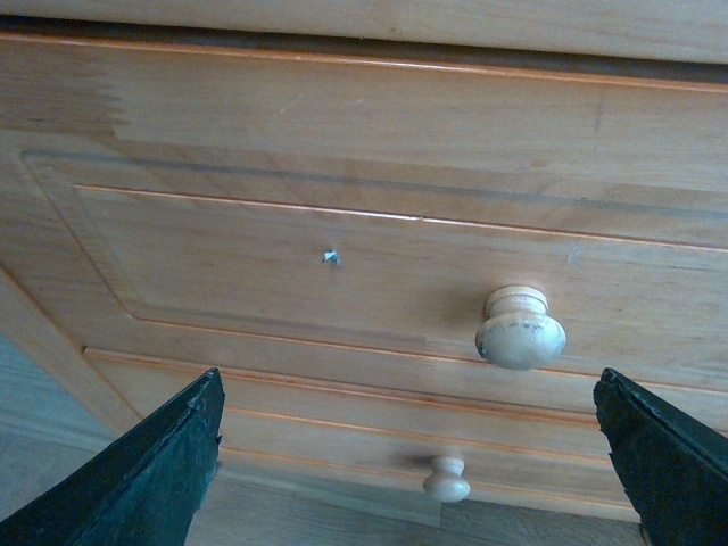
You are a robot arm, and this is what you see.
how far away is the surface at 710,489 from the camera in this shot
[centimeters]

7.2 cm.

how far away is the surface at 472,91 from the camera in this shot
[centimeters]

9.0 cm.

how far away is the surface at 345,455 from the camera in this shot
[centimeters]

26.9 cm.

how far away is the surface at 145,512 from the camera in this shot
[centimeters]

6.7 cm.

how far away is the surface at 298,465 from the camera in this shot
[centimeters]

30.0 cm.

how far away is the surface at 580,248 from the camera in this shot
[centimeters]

11.6 cm.

